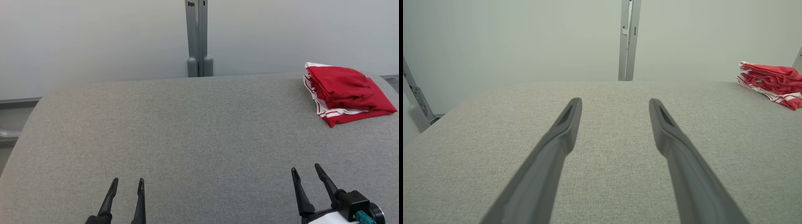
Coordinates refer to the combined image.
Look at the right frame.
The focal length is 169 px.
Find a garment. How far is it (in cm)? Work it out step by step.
Pixel: (782, 84)
Opposite edges: (776, 102), (791, 67)
Size in the image = sqrt((791 - 776)**2 + (102 - 67)**2) = 38 px
Physical size ~ 9.6 cm
Depth = focal length * physical size / size in the image = 169 * 9.6 / 38 = 42.7 cm
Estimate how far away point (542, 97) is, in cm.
42.5
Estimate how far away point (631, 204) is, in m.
0.208
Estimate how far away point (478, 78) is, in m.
0.805
